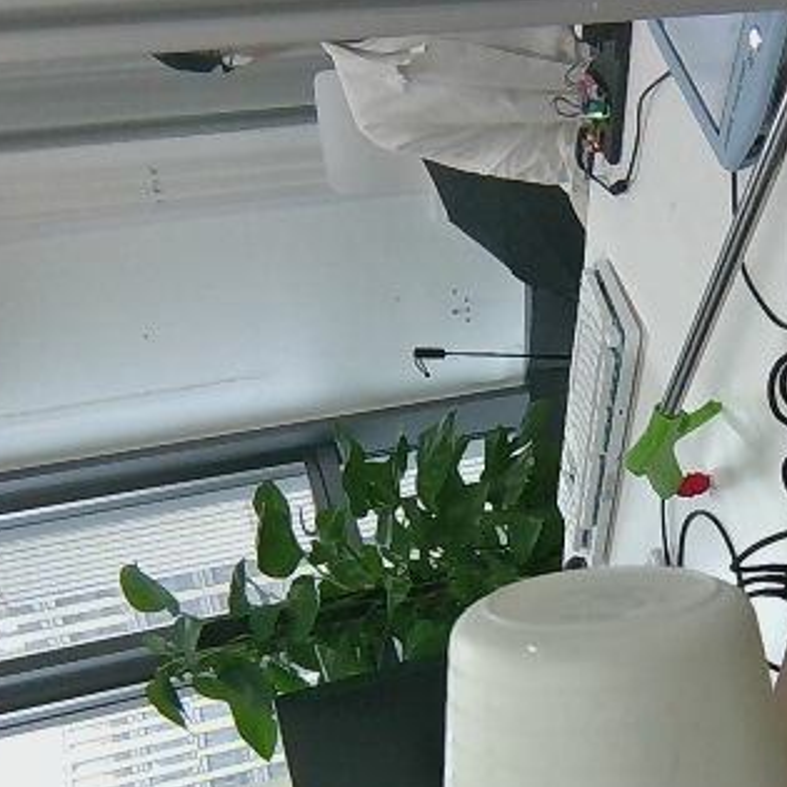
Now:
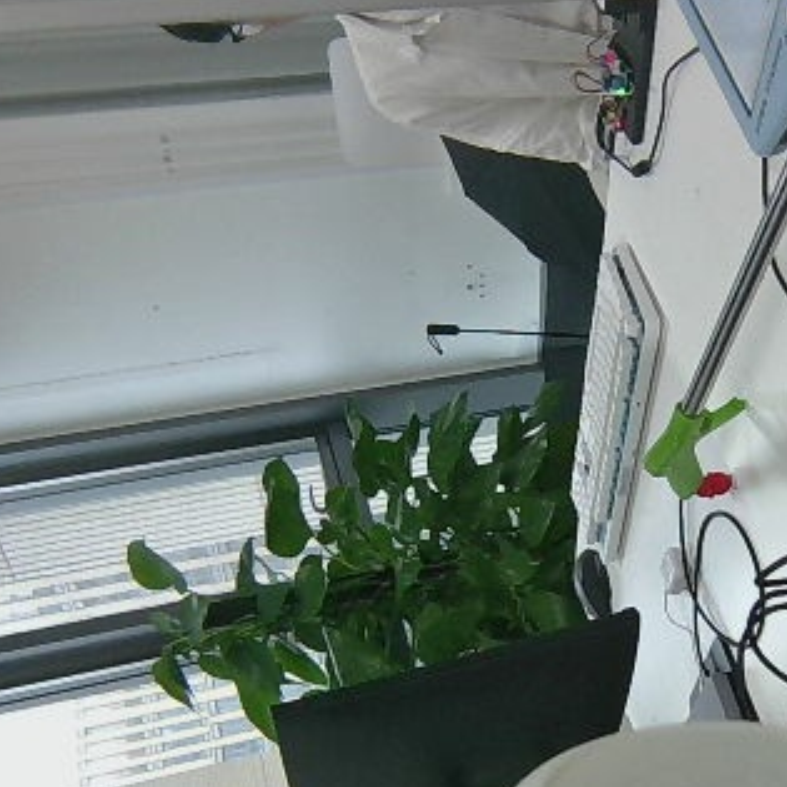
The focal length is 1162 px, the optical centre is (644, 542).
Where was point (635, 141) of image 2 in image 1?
[613, 161]
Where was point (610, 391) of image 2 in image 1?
[593, 399]
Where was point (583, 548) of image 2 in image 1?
[570, 555]
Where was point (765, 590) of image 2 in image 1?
[742, 577]
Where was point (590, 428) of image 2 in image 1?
[575, 437]
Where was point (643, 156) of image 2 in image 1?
[621, 175]
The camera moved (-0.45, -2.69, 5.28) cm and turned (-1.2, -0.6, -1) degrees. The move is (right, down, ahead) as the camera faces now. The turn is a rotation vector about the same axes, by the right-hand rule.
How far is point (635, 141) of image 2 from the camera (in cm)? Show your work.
Match in image 1: (613, 161)
Lens distortion: small
With the camera's turn undone = (613, 161) rotated by (1.2, 0.6, 1) degrees = (632, 134)
Disparity in y = 134 - 141 = -7 px, too small to triangulate
Depth ≈ 116.3 cm
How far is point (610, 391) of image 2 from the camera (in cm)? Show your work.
Match in image 1: (593, 399)
Lens distortion: small
With the camera's turn undone = (593, 399) rotated by (1.2, 0.6, 1) degrees = (608, 374)
Disparity in y = 374 - 391 = -17 px
Pixels from centre = 374 - 542 = -168 px
Depth = (focal length · move down - pixels from centre · move ahead) / disparity = (1162 · (-2.69) - (-168) · 5.28) / (-17) = (-3125.78 - (-887.04)) / (-17) = -2238.74 / (-17) = 131.7 cm
